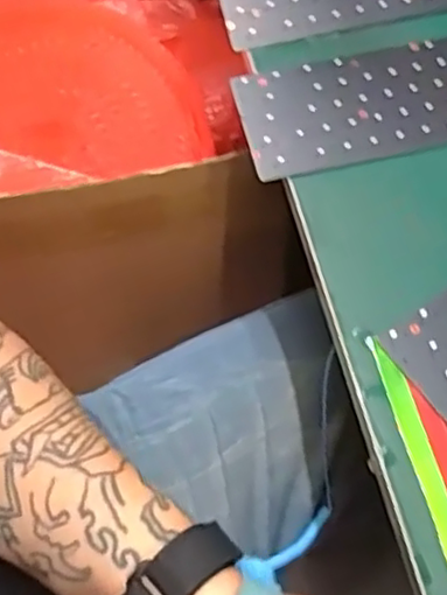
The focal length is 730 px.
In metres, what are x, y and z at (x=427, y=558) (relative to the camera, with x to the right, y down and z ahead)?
(0.105, 0.133, 0.380)

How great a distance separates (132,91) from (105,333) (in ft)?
1.046

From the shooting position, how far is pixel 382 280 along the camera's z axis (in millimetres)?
449

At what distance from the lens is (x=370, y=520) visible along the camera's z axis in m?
0.714

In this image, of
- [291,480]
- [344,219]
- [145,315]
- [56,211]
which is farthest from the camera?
[145,315]

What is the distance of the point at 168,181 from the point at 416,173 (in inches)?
11.28

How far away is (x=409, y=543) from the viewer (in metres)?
0.385

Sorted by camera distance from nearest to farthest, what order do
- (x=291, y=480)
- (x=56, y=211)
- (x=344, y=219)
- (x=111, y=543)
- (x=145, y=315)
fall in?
(x=111, y=543), (x=344, y=219), (x=291, y=480), (x=56, y=211), (x=145, y=315)

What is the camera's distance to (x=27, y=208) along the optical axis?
2.272 ft

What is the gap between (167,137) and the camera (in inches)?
36.09

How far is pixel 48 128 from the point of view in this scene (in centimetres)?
90.6

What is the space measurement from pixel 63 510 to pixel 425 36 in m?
0.422

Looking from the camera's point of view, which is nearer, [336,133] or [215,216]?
[336,133]

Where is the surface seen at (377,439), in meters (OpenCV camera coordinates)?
(0.086, 0.078, 0.408)

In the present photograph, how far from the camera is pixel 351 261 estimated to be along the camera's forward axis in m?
0.456

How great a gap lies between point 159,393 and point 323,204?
20.5cm

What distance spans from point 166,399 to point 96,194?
22.9 cm

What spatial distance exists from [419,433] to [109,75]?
69.2 centimetres

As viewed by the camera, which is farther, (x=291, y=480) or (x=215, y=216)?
(x=215, y=216)

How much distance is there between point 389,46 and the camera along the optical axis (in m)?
0.534

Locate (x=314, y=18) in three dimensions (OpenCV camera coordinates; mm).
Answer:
(70, -216, 546)

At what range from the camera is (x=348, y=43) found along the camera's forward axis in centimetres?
53.8
